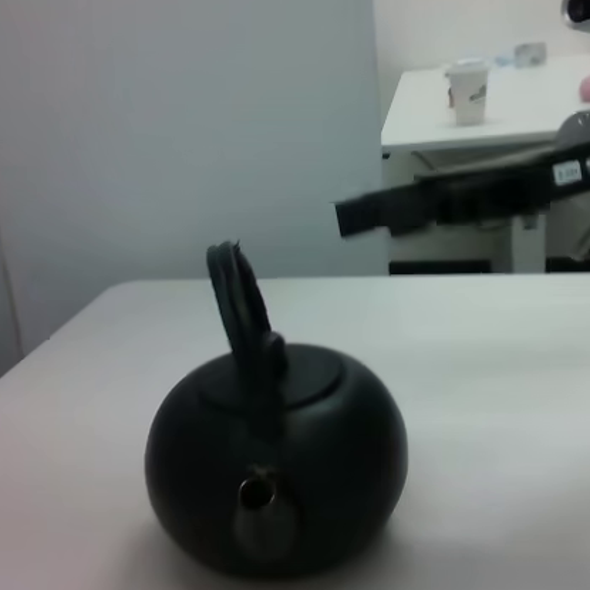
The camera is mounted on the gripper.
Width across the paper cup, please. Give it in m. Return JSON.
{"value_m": 0.077}
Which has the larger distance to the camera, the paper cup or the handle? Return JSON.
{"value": "paper cup"}
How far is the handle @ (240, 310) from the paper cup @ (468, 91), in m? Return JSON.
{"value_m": 1.443}
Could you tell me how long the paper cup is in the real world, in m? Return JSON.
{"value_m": 0.127}
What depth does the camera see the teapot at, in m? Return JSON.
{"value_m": 0.391}
